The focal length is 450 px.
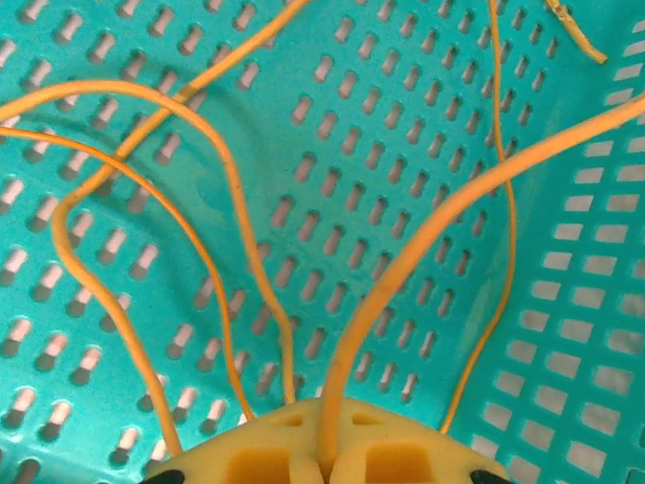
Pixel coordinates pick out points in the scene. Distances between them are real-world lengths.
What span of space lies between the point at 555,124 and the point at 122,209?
149mm

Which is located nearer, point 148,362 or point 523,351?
point 148,362

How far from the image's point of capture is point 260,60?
0.132 meters

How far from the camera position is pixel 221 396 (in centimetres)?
12.5

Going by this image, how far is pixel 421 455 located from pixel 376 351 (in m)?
0.071

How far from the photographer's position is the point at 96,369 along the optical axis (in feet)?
0.378

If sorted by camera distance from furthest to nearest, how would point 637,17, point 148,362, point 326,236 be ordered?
1. point 637,17
2. point 326,236
3. point 148,362

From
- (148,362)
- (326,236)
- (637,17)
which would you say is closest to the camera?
(148,362)

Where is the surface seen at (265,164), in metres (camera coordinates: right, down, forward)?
(-0.016, -0.023, 0.132)

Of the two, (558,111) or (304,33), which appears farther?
(558,111)

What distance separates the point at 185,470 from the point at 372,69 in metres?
0.123

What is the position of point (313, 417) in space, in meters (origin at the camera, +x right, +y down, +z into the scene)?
(-0.002, 0.032, 0.081)

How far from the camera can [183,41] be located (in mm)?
126

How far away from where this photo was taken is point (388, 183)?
143mm

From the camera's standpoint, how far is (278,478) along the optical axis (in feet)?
0.231

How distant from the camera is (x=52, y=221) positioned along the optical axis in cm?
11.0

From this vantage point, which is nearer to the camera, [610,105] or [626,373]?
[626,373]

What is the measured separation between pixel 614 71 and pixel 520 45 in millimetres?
35

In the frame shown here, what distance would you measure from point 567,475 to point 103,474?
4.73 inches

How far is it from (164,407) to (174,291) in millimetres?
31

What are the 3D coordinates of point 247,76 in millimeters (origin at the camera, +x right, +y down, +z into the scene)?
(-22, -48, 131)

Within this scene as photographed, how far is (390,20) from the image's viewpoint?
0.146 m

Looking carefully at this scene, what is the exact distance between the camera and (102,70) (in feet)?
0.389
